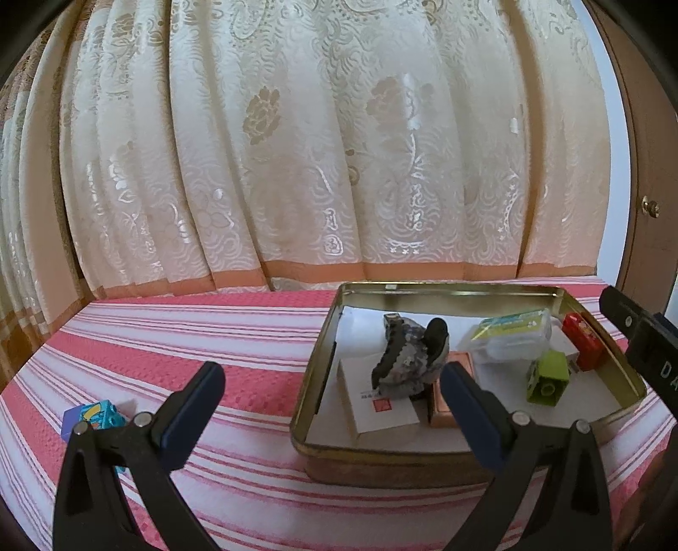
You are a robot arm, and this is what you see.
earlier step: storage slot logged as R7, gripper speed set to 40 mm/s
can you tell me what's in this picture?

a gripper is reaching over a striped cloth towards a gold-rimmed tray holding small boxes, a clear plastic container and other odds and ends, with a small blue and purple item off to the left and curtains behind.

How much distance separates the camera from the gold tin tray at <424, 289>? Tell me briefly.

0.275 metres or so.

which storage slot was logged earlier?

the storage slot logged was R7.

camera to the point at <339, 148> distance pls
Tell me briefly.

About 0.293 metres from the camera.

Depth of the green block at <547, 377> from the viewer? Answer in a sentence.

The camera is 0.140 metres from the green block at <547, 377>.

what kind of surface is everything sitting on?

it's all on a pink and white striped cloth.

